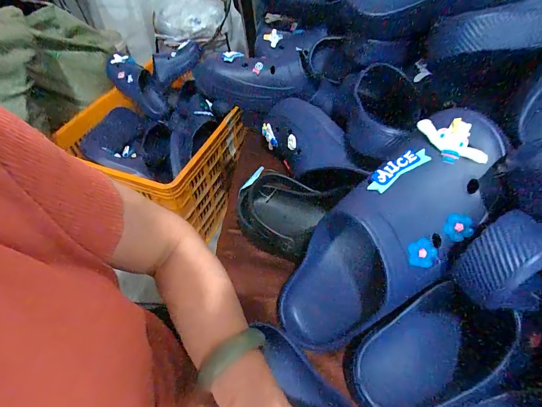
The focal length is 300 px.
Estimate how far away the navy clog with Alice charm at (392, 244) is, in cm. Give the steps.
Endpoints: (289, 337), (499, 128)
Physical size ≈ 30.5 cm
Size in pixels = sqrt((499 - 289)^2 + (337 - 128)^2) = 296 px
Depth = focal length * physical size / size in pixels = 300 * 30.5 / 296 = 30.9 cm
